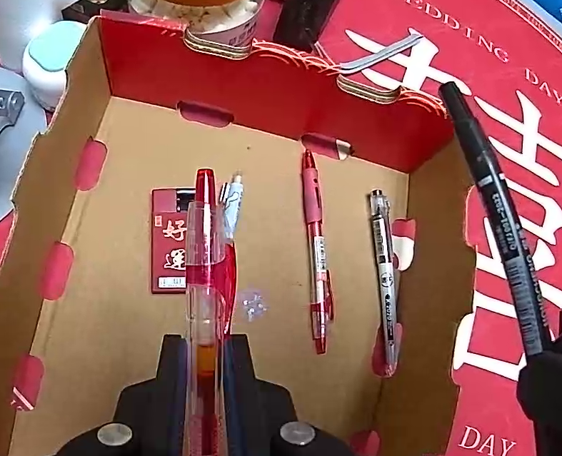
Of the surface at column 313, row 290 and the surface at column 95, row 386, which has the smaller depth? The surface at column 95, row 386
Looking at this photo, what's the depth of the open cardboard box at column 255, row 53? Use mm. Approx. 245 millimetres
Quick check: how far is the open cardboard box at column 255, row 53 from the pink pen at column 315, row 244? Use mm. Approx. 131 millimetres
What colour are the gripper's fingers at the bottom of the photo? Black
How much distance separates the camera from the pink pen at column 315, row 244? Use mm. Approx. 300 millimetres
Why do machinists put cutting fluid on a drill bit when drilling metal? It cools and lubricates the bit so that it cuts better and lasts longer.
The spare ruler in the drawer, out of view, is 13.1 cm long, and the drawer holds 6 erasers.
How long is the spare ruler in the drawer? The spare ruler is 13.1 cm long.
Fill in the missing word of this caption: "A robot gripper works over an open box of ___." Pens
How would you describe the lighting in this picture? Bright and fairly even
